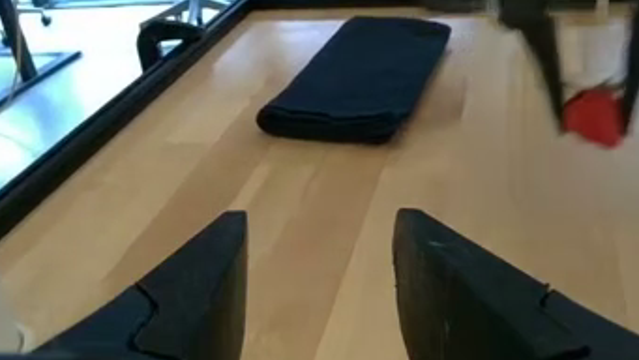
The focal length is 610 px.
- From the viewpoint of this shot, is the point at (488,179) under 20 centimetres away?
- no
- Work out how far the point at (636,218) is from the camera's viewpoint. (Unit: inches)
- Estimated at 14.4 inches.
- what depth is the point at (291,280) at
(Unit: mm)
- Looks like 343 millimetres.
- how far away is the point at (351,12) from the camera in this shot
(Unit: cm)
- About 73.2 centimetres from the camera.
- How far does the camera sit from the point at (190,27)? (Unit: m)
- It's about 0.653 metres away.
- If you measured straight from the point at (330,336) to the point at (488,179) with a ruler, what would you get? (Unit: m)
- Roughly 0.167 metres.
